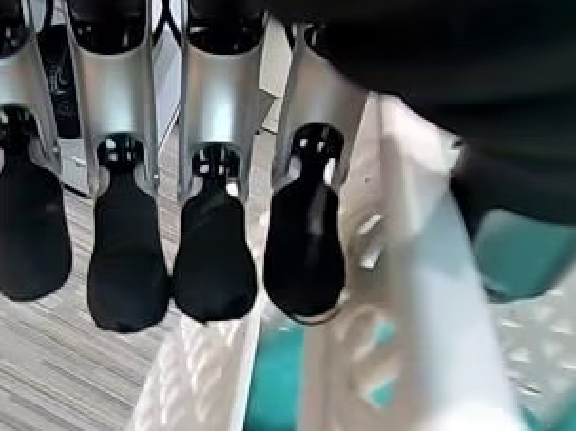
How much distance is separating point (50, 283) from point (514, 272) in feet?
0.25

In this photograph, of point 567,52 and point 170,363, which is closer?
point 567,52

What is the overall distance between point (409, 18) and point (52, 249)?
0.07 m

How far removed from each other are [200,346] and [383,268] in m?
0.08

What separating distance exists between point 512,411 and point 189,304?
5.5cm

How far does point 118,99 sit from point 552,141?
0.07 metres

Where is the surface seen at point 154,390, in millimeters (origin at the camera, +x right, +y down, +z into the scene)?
(-40, 53, 173)

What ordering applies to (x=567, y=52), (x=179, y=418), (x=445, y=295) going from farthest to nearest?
(x=179, y=418)
(x=445, y=295)
(x=567, y=52)

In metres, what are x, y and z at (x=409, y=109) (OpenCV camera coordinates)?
(0.015, -0.013, 0.080)

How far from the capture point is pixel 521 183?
8.9 cm

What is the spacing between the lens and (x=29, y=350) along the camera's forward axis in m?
1.23

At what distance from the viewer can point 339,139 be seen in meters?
0.10

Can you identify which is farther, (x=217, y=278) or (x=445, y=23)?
(x=217, y=278)

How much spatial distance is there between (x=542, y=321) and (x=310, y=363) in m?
0.14

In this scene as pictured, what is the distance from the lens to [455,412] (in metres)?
0.07

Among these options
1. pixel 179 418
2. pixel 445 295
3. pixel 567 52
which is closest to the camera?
pixel 567 52

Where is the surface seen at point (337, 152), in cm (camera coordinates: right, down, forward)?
(0.8, -1.1, 10.7)

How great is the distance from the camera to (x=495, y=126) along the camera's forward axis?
7.7 cm

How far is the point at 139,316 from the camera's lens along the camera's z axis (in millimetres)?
104

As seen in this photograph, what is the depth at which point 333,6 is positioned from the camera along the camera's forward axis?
6.8 centimetres

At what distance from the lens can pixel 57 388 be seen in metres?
1.17

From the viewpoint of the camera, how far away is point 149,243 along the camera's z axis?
0.354ft
